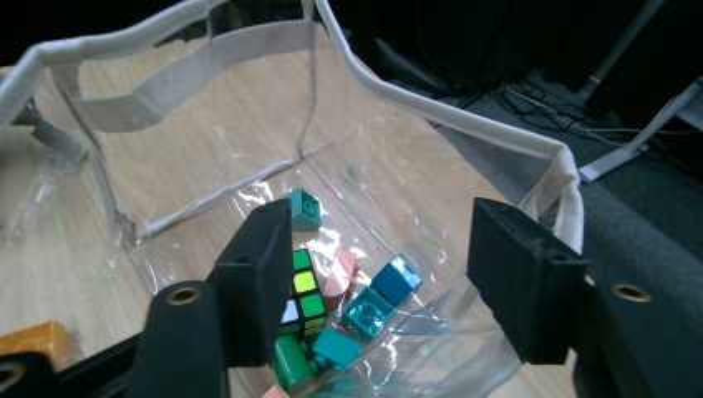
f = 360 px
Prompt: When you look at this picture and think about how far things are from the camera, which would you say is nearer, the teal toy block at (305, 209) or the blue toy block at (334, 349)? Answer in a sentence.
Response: The blue toy block sits closer.

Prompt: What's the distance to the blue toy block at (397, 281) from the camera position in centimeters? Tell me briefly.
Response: Somewhere near 30.6 cm.

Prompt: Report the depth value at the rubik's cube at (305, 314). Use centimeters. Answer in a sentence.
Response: That's 25.0 cm.

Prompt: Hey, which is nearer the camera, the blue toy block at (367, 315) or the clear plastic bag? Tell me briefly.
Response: The blue toy block, I think.

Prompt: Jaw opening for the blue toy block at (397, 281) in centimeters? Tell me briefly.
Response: Approximately 3.5 cm.

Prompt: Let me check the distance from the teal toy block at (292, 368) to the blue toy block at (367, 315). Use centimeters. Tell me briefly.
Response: 7.9 cm

